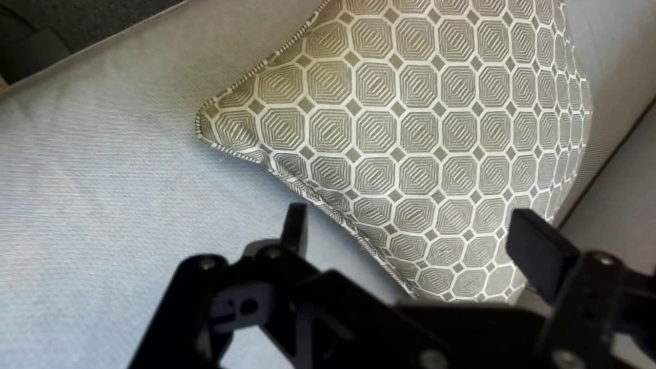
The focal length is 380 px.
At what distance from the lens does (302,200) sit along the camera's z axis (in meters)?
0.47

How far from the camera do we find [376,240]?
16.53 inches

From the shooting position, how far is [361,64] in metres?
0.36

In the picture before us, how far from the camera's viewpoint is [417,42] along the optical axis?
1.225 ft

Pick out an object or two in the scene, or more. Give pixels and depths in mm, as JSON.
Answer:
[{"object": "tan pillow", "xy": [405, 130], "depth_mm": 374}]

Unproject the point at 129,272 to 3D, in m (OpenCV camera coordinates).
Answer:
(-0.205, 0.089, 0.383)

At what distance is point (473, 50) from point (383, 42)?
100 mm

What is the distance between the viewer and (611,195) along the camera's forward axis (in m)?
0.69

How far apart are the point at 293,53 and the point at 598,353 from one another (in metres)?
0.34

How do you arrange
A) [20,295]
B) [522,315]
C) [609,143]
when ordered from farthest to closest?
[609,143] > [20,295] > [522,315]

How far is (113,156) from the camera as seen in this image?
379 mm

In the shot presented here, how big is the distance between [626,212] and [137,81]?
2.481ft

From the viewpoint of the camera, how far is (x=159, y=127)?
0.40m

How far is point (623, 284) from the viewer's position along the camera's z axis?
103 millimetres

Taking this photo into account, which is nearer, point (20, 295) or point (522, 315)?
point (522, 315)

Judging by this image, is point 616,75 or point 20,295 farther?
point 616,75

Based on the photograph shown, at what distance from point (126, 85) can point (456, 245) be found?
39.3 cm

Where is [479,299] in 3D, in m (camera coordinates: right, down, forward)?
(0.182, 0.139, 0.460)
